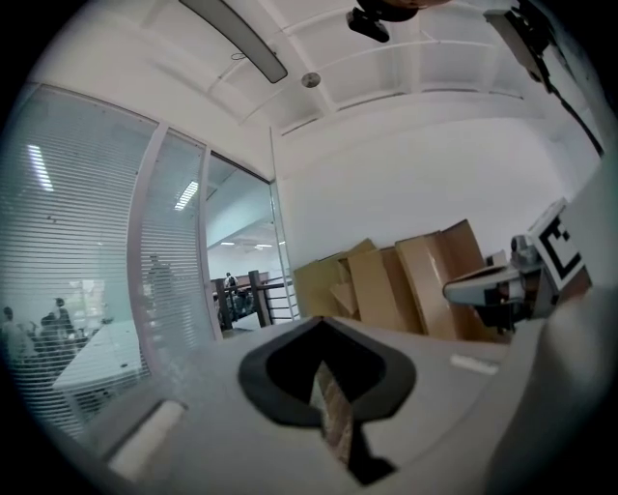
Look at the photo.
Hey, which is nearer the camera, the spot at (x=236, y=167) or the spot at (x=324, y=209)? -> The spot at (x=236, y=167)
If I'm looking through this camera, how far away is the spot at (x=328, y=303) (centimeters)? -> 132 centimeters
Between the spot at (x=426, y=302) and the spot at (x=402, y=236), how much farther out is the latter (centimeters)? -> 41 centimeters
